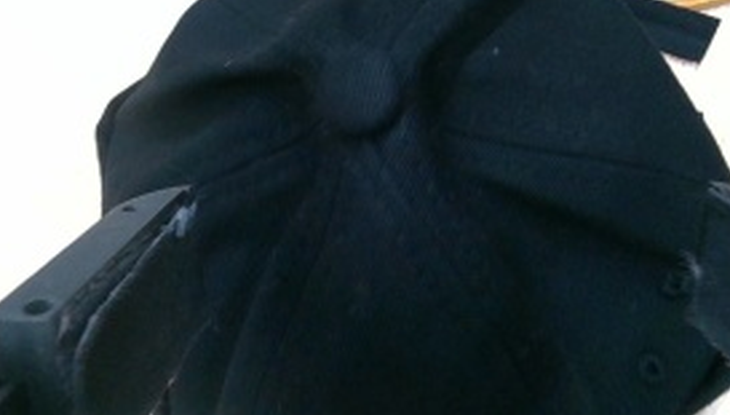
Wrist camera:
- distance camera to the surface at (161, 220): 9 cm.
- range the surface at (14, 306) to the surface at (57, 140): 21 cm.
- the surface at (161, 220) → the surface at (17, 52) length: 23 cm.
